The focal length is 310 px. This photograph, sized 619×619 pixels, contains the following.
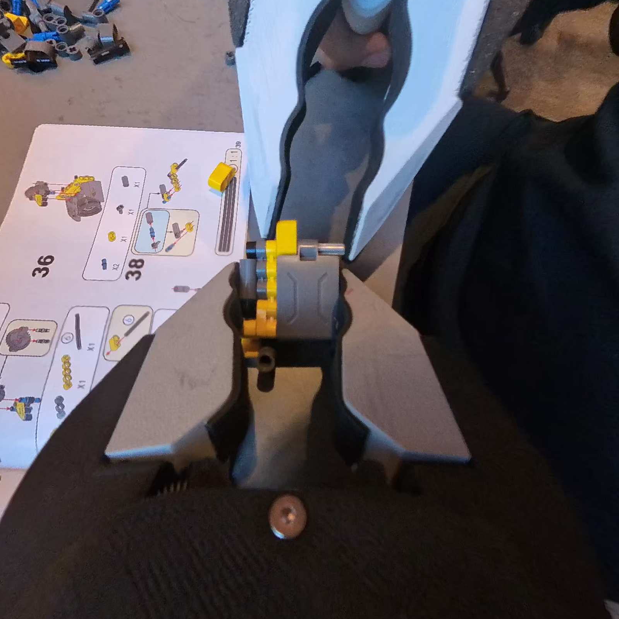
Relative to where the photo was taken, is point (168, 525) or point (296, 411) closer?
point (168, 525)

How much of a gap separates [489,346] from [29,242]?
0.265 metres

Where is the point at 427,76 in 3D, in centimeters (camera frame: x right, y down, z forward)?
(3.7, -7.4, 9.9)

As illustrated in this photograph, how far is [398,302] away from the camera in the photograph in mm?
285

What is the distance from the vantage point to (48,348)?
0.427 ft

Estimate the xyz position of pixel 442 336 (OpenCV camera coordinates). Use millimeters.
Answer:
(95, 18, 231)

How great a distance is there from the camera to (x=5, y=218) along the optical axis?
15.3cm

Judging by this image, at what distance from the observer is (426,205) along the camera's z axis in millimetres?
303

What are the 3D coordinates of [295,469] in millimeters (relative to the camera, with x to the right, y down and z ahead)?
(-7, 70, 140)

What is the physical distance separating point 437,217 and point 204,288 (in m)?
0.254

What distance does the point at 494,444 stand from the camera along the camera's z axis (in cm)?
6.8

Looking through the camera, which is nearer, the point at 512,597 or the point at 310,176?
the point at 512,597

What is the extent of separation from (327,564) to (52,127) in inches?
9.64

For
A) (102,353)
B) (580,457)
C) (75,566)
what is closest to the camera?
(75,566)

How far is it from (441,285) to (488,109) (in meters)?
0.224

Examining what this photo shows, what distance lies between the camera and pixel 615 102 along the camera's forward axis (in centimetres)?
16.6

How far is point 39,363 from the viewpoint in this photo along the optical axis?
0.419ft

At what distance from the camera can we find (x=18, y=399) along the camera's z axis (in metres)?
0.123

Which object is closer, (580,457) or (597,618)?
(597,618)

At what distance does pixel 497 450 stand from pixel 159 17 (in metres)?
0.297

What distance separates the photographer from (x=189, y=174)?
0.560 ft

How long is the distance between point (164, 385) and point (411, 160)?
105 mm

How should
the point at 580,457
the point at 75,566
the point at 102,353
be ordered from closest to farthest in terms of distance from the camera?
the point at 75,566, the point at 102,353, the point at 580,457
